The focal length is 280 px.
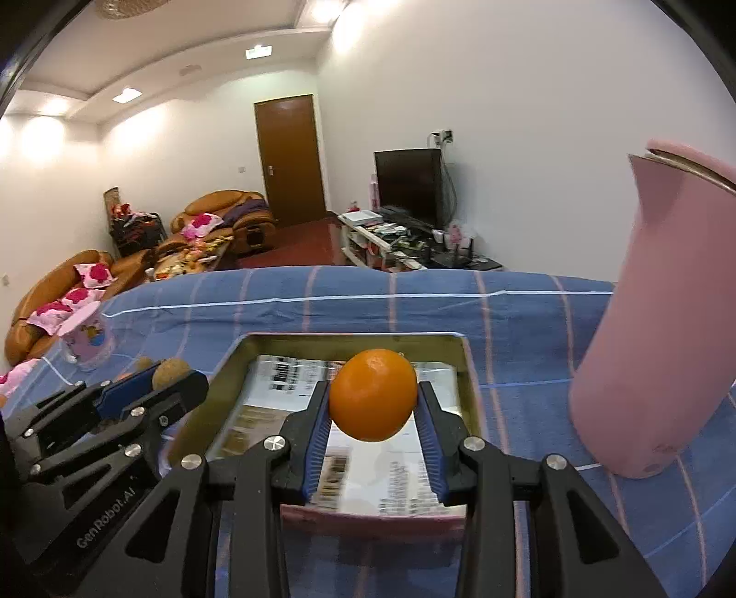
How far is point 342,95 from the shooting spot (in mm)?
2504

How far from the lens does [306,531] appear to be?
132mm

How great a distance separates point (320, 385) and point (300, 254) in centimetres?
305.5

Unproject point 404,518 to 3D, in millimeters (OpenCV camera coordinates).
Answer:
(15, 92, 104)

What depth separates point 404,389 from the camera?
0.342ft

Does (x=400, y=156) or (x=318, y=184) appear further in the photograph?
(x=318, y=184)

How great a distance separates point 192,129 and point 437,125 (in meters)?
3.714

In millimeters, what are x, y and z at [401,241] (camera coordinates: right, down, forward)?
(167, -412, 1513)

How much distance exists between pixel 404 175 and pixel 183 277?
155.2cm

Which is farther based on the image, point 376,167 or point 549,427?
point 376,167

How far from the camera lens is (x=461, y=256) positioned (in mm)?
1209

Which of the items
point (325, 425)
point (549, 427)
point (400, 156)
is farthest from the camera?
point (400, 156)

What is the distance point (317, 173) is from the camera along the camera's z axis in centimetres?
394.1

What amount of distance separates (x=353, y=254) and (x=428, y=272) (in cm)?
213.0

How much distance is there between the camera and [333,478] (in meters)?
0.170

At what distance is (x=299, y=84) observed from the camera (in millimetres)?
3122

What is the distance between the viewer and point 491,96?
0.908 metres
